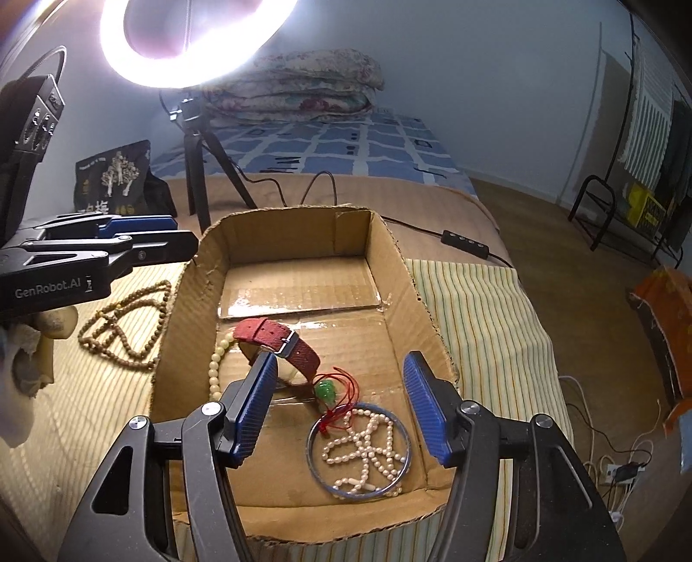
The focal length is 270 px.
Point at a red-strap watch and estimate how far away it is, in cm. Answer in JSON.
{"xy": [263, 332], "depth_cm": 15.9}
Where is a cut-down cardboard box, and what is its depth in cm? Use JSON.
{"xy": [325, 272], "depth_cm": 27.5}
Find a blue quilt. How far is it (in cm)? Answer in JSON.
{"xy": [383, 143], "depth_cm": 72.3}
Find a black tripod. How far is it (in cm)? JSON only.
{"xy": [193, 119], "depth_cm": 24.0}
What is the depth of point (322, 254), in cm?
29.2
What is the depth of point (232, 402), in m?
0.078
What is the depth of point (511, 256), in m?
0.901
